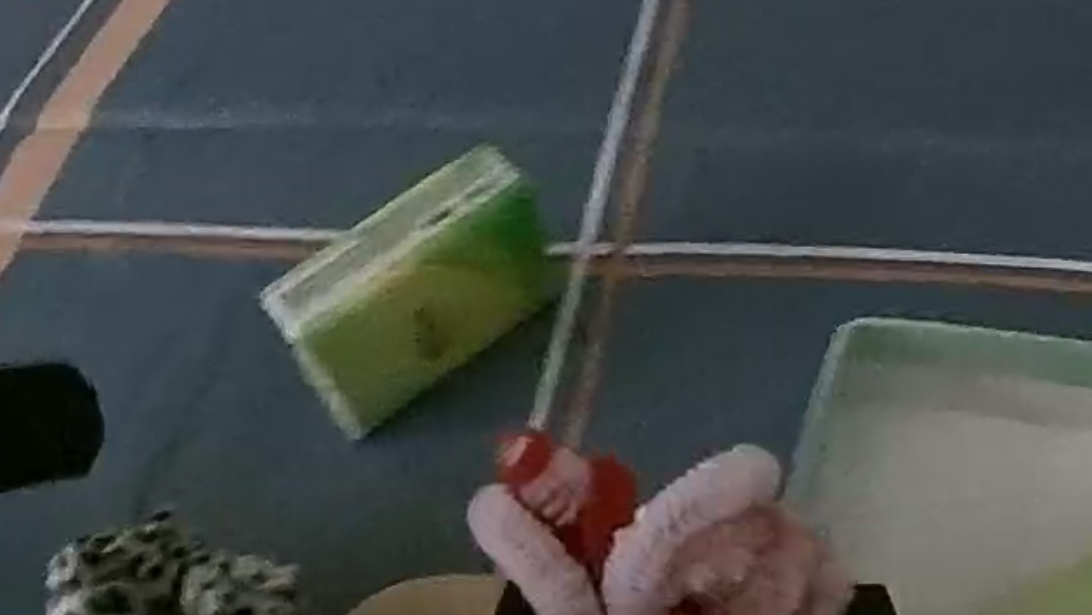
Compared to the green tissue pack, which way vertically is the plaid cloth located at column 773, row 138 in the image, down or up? up
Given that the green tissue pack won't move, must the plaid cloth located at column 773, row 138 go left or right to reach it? left
